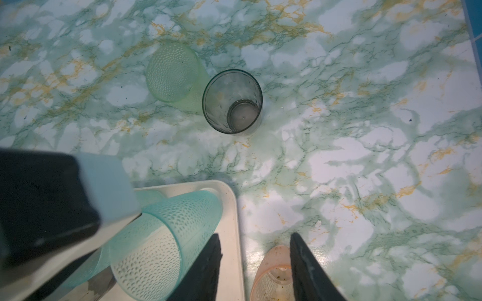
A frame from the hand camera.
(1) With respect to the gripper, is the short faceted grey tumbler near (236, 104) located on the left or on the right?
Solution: left
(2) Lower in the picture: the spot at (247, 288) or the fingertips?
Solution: the spot at (247, 288)
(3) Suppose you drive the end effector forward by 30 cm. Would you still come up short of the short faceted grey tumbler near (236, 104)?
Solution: no
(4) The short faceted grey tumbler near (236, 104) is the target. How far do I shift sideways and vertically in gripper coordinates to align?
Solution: left by 2.4 cm, up by 2.2 cm
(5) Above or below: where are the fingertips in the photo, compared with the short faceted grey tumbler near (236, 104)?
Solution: below
